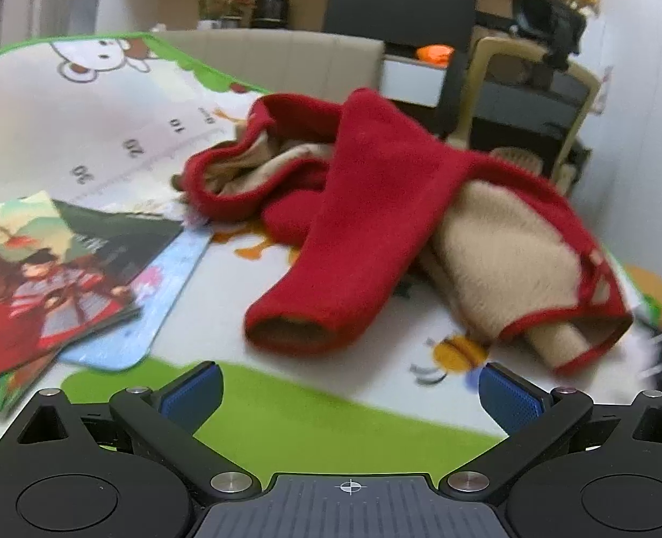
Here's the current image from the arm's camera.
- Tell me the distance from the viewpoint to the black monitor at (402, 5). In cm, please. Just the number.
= 161.0
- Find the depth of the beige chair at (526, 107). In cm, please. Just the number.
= 112.8
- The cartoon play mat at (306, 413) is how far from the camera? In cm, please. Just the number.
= 23.8
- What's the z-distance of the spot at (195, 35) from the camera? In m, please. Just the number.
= 1.447
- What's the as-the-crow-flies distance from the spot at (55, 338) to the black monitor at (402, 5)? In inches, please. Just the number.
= 77.2
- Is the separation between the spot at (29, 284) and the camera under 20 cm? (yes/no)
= no
